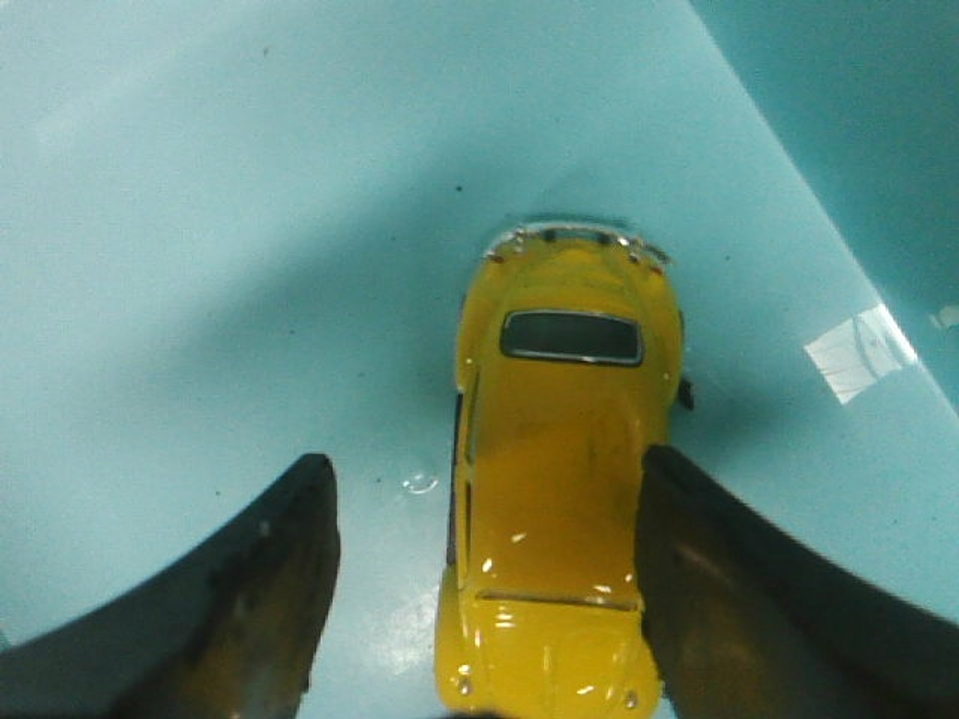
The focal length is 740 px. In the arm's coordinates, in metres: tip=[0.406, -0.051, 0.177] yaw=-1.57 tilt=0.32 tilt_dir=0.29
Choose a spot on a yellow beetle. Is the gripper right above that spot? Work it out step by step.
Yellow beetle: at (571, 328)
Going straight down, the gripper lands at: (483, 515)
Gap right in the image: about 0.014 m
Gap up in the image: about 0.033 m
Image right, in the arm's axes = (cos(yaw), sin(yaw)) = (cos(-1.57), sin(-1.57)) = (0.001, -1.000)
Image up, in the arm's axes = (-sin(yaw), cos(yaw)) = (1.000, 0.001)
Move = gap right * image right + gap up * image up = 0.014 * (0.001, -1.000) + 0.033 * (1.000, 0.001) = (0.033, -0.014) m
New position = tip + move = (0.406, -0.051) + (0.033, -0.014) = (0.439, -0.065) m
Length of the move = sqrt(0.033^2 + (-0.014)^2) = 0.036 m
Lined up (within 0.02 m)? 0.036 >= 0.02, so no
